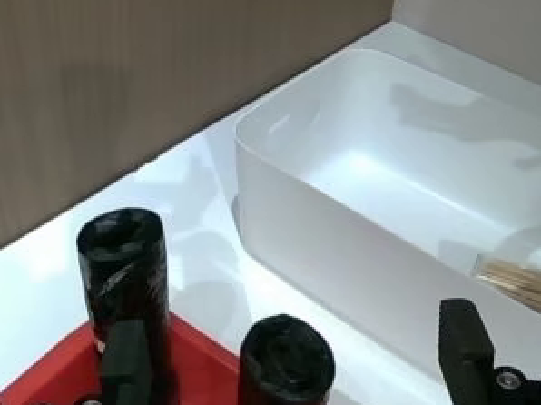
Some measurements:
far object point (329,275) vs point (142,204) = Point (142,204)
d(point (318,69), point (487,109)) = 14.8 centimeters
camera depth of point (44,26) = 50.7 centimeters
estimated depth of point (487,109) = 60.4 centimeters
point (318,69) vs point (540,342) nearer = Point (540,342)
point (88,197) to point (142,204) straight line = 5.0 centimeters
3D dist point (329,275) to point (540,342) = 15.9 centimeters
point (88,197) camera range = 64.8 centimeters
